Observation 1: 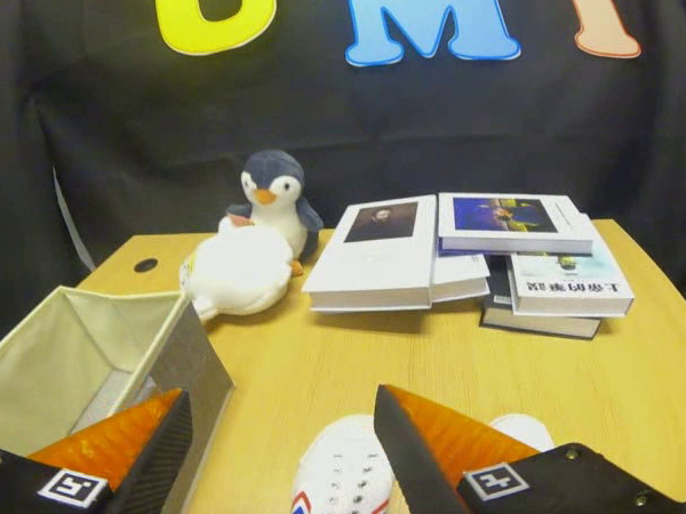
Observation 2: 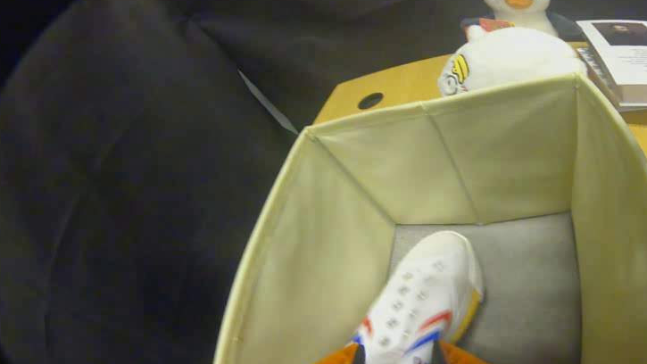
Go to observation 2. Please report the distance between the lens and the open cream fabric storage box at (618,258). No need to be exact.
~3 inches
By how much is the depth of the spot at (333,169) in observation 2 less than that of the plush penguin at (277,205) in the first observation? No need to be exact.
14 inches
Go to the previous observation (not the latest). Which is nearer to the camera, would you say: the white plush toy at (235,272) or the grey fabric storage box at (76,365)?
the grey fabric storage box
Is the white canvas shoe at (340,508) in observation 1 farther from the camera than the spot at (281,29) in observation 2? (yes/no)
no
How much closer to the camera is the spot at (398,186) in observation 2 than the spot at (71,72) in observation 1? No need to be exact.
17 inches
